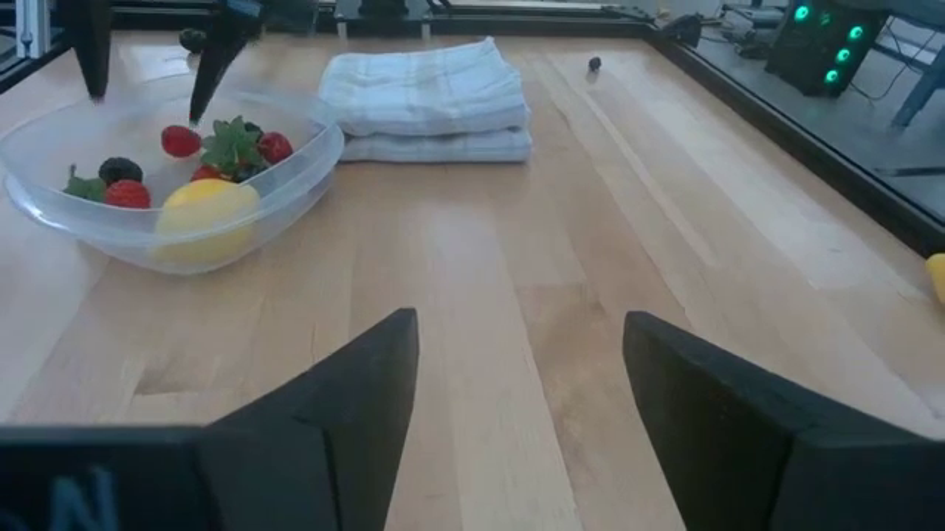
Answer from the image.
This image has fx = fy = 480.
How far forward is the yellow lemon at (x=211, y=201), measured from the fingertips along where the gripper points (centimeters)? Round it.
15 cm
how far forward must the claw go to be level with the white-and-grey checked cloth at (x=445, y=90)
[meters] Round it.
0.31 m
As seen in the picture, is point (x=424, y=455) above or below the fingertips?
below
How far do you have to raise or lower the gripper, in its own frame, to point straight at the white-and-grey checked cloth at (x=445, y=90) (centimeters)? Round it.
5 cm up
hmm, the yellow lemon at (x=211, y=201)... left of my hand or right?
left
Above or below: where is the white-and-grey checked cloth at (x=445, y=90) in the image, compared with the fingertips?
above
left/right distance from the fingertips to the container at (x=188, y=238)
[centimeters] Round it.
15 cm left
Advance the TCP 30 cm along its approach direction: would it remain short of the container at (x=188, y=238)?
nope
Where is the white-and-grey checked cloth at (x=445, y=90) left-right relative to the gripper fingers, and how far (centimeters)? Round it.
3 cm left
